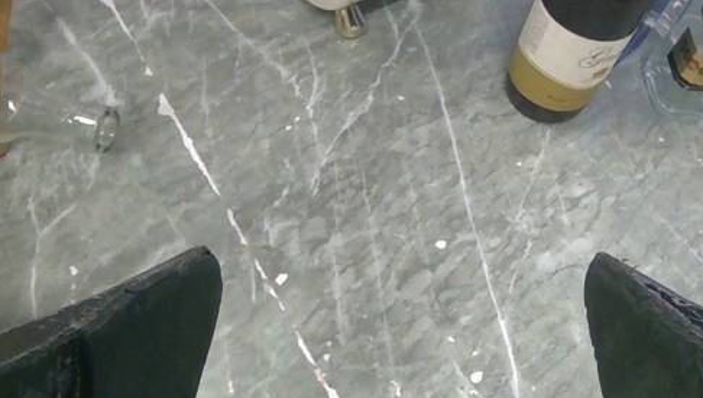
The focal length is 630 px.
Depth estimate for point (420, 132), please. The camera is 0.487 m from point (420, 132).
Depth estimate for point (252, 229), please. The camera is 0.438 m from point (252, 229).
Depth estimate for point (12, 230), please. The camera is 0.428 m from point (12, 230).
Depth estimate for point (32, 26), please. The camera is 0.512 m from point (32, 26).
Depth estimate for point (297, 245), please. The camera is 0.434 m from point (297, 245).
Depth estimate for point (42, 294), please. The camera is 0.408 m from point (42, 294).
